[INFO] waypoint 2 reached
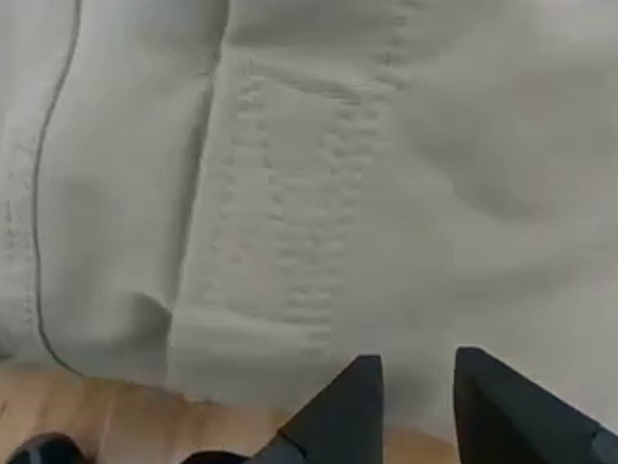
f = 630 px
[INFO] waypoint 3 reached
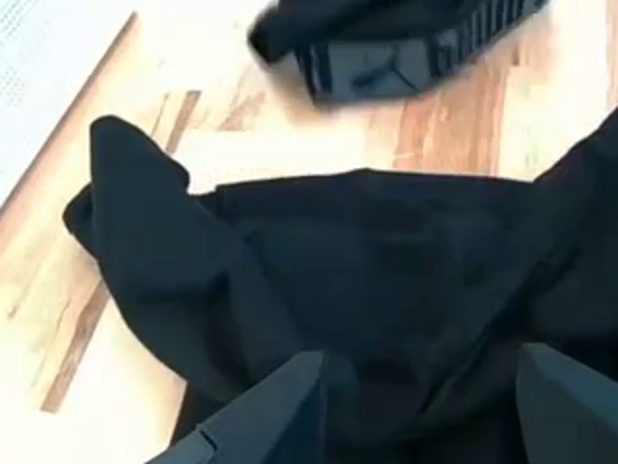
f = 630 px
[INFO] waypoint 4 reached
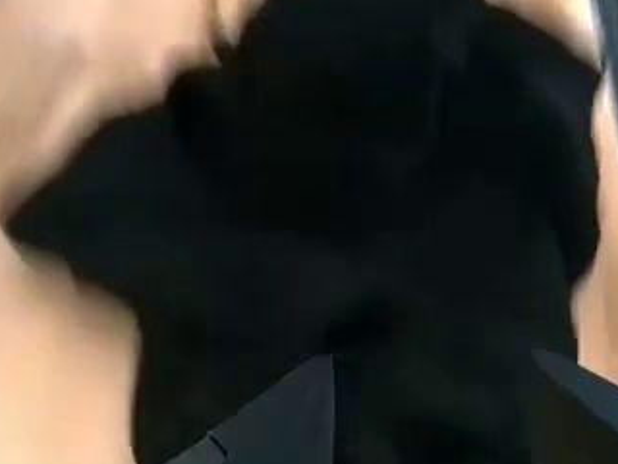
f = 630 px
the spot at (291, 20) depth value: 0.289 m
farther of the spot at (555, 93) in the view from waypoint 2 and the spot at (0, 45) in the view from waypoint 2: The spot at (0, 45) in the view from waypoint 2
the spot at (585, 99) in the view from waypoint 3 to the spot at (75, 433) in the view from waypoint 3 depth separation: 0.053 m
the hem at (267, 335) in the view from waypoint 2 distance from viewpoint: 0.114 m
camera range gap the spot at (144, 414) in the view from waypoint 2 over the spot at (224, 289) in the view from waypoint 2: 0.054 m
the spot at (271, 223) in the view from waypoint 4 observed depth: 0.313 m
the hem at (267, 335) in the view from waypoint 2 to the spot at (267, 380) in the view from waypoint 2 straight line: 0.010 m
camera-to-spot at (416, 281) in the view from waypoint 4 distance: 0.297 m
